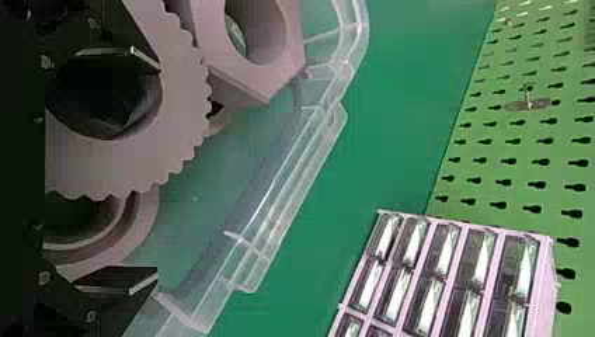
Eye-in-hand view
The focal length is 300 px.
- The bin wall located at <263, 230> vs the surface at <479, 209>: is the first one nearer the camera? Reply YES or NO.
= YES
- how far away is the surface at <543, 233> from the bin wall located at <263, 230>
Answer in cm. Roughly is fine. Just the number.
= 52
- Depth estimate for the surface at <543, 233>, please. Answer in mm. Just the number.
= 477
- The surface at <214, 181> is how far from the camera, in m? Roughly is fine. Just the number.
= 0.20
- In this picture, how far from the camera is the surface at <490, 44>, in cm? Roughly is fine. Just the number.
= 81
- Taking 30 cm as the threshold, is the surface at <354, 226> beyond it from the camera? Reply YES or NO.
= YES
